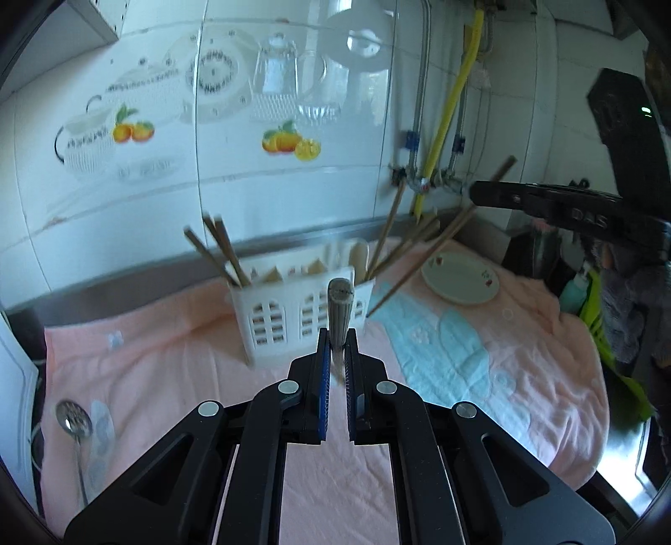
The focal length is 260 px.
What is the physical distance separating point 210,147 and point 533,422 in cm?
62.1

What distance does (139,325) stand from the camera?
0.317 metres

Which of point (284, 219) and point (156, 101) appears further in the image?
point (284, 219)

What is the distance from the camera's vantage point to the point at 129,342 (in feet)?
0.989

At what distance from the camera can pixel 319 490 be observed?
0.201 metres

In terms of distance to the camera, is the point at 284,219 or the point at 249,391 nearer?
the point at 249,391

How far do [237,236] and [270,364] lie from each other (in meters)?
0.208

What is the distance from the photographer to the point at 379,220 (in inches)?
20.57

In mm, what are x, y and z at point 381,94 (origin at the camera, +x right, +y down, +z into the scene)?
(78, -319, 383)

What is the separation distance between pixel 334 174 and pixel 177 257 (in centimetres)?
29.7

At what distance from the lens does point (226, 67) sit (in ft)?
0.798

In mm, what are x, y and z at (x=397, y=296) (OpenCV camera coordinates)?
(118, 50, 502)

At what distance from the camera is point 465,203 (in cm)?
65.9

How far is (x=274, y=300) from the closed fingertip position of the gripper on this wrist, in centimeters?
16.8

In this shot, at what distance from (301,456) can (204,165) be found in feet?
1.296

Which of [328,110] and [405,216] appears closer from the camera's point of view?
[328,110]

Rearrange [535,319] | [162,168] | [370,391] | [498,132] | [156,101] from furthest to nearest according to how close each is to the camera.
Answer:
[498,132] → [535,319] → [162,168] → [156,101] → [370,391]

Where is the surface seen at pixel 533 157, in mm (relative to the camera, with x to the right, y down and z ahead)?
(502, -291, 472)

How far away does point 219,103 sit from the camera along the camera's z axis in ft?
0.890

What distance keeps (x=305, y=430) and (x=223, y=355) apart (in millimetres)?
332

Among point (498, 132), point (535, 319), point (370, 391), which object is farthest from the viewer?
point (498, 132)

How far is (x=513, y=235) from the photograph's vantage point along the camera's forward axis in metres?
0.546

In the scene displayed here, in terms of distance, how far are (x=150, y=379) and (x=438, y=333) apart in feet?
1.537

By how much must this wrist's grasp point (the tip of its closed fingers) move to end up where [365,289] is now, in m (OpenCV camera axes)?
(0.039, -0.010, 0.223)

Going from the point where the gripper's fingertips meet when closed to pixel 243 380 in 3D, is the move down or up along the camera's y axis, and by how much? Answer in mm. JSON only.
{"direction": "down", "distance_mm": 113}

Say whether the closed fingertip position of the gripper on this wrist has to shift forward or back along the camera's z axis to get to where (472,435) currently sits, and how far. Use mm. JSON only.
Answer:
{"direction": "back", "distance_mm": 81}

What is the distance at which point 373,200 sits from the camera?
0.506 meters
